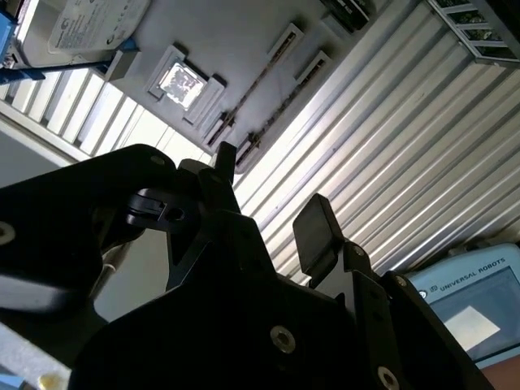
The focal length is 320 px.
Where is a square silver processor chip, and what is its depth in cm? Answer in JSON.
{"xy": [181, 84], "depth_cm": 31.7}
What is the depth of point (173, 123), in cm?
34.5
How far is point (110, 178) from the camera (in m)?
0.089
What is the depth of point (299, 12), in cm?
29.6
